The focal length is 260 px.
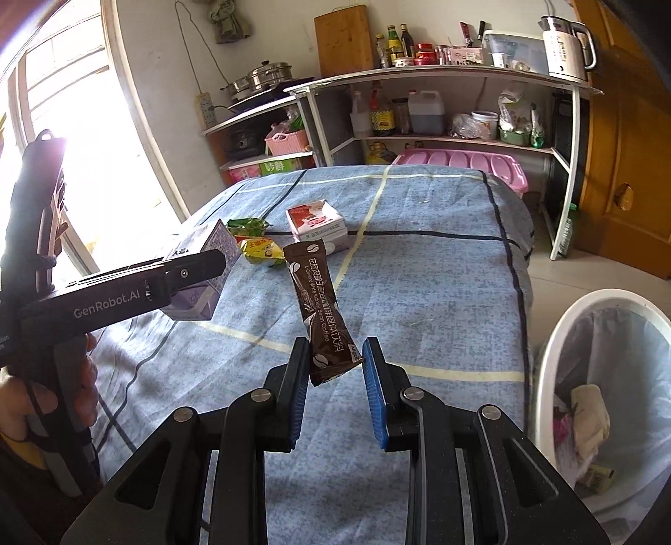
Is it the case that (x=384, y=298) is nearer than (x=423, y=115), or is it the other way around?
(x=384, y=298)

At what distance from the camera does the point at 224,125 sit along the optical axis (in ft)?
3.554

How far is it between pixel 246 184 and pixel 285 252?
465mm

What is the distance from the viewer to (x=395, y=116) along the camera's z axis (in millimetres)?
1023

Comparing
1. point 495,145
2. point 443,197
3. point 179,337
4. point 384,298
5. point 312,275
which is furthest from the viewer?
point 495,145

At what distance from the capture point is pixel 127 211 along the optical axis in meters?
1.555

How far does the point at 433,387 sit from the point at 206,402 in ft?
0.551

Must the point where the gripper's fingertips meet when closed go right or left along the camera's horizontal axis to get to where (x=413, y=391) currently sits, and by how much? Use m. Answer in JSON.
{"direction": "right", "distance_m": 0.025}

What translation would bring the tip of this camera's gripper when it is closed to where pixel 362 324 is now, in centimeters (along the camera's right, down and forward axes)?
(2.0, -0.4, 6.5)

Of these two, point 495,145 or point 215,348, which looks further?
point 495,145

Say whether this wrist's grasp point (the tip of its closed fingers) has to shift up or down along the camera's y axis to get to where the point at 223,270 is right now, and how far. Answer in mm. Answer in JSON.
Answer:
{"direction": "up", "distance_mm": 44}

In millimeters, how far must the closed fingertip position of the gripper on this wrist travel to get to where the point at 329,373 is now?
17

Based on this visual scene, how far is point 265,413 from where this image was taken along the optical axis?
7.1cm

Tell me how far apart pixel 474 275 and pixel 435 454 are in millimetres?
183

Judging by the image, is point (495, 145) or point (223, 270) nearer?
point (223, 270)

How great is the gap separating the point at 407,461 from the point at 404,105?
1275 mm

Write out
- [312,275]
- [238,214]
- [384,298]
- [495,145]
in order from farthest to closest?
[495,145] → [238,214] → [384,298] → [312,275]

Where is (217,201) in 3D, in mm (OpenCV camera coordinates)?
(-261, -180, 520)

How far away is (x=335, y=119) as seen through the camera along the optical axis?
1.030 meters

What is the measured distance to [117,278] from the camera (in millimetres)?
80

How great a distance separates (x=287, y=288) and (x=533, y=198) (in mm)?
1384

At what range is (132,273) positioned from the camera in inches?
3.41

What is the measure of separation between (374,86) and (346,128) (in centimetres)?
26.8

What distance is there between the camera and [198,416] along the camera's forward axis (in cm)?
6.6

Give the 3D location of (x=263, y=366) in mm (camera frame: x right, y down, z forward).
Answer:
(-54, 66, 188)

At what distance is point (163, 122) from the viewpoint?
3.109 feet

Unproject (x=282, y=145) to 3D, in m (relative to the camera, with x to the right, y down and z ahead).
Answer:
(-0.231, -0.619, 1.041)
